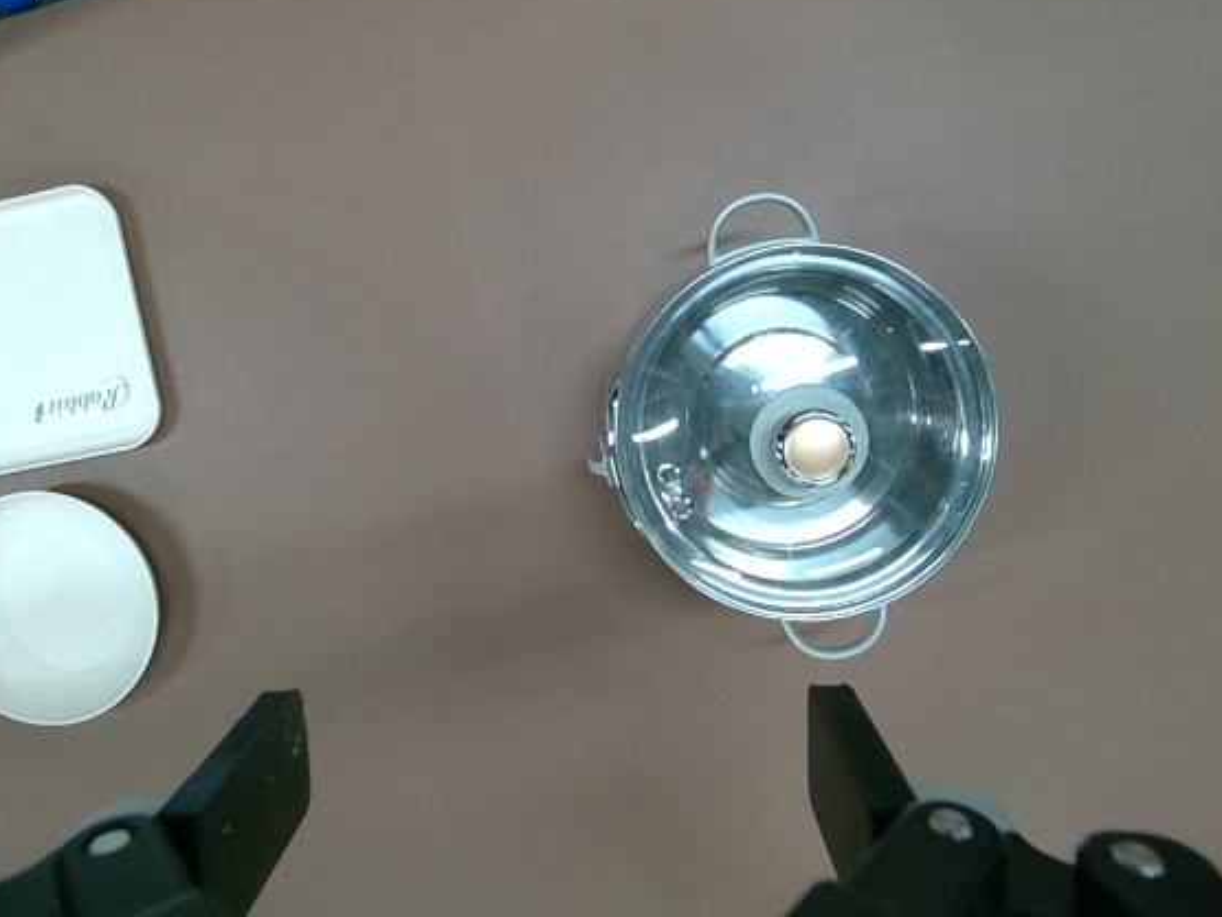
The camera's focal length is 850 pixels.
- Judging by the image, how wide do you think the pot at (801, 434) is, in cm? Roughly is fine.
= 24
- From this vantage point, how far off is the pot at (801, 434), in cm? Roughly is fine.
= 49
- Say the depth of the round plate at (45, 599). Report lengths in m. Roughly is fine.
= 0.72
